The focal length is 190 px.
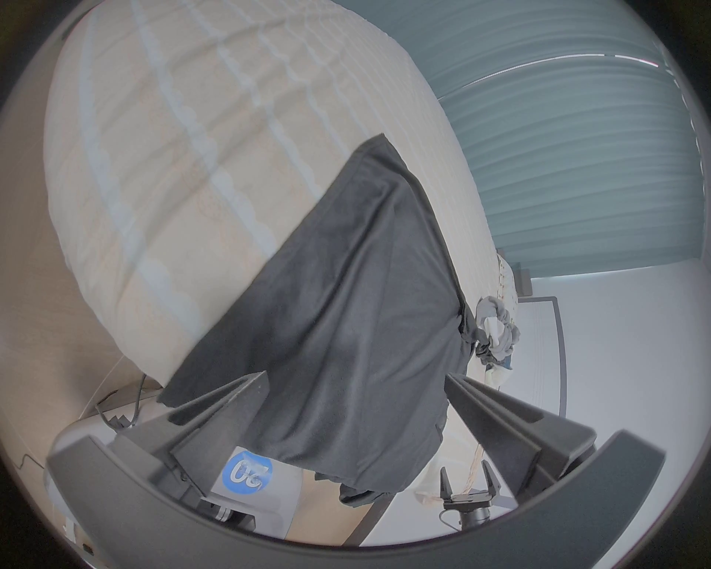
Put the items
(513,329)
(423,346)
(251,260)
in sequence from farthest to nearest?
(513,329), (423,346), (251,260)

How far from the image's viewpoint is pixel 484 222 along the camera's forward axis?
1.033 metres

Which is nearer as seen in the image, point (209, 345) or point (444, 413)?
point (209, 345)

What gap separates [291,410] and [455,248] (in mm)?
489

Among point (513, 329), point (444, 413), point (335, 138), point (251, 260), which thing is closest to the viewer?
point (251, 260)

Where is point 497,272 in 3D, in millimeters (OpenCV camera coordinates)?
(958, -85, 1111)

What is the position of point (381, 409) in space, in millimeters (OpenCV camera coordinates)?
(33, 153, 210)

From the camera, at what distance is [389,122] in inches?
11.64

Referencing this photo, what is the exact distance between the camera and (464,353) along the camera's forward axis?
16.85 inches

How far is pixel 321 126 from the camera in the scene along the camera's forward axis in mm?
184

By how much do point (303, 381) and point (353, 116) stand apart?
33.8cm

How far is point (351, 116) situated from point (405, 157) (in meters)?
0.140

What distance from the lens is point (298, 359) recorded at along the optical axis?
14.3cm

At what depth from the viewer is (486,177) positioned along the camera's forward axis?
1183 millimetres

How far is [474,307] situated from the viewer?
1.832ft

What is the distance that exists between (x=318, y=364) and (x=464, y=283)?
1.579 feet

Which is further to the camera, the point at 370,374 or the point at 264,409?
the point at 370,374

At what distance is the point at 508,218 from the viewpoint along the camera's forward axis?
1.272 m

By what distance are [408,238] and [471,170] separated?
1489mm

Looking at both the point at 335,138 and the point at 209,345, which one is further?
the point at 335,138

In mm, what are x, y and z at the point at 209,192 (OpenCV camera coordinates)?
(-104, -66, 109)

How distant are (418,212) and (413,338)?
20.2 centimetres

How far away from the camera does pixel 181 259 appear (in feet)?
0.318
